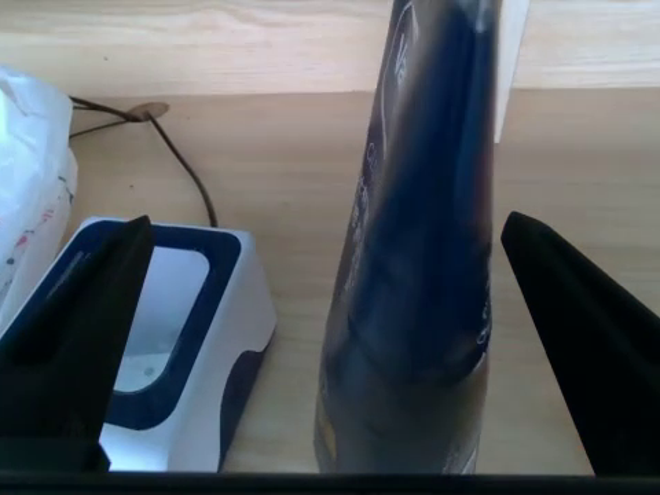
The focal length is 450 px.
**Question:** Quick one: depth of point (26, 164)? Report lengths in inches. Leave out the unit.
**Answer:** 12.3

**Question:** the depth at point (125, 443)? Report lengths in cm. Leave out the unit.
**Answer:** 14.4

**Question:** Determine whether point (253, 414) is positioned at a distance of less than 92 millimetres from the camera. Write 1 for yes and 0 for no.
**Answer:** 0

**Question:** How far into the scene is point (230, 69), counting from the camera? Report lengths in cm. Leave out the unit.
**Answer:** 46.9

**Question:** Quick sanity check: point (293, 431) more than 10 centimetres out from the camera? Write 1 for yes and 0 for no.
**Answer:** 1

